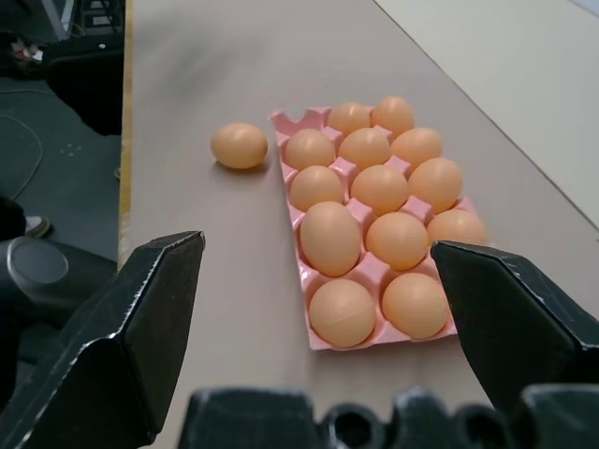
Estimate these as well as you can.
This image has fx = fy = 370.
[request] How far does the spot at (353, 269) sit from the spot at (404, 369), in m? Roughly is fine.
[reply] About 0.07 metres.
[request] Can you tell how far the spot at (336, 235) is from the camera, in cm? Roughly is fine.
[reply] Somewhere near 23 centimetres.
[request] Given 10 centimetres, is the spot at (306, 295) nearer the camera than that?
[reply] no
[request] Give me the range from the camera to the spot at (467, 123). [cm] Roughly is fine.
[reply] Around 40 centimetres.
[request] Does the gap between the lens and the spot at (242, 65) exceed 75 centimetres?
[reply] no
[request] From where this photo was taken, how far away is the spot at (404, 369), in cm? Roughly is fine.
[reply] That's 23 centimetres.
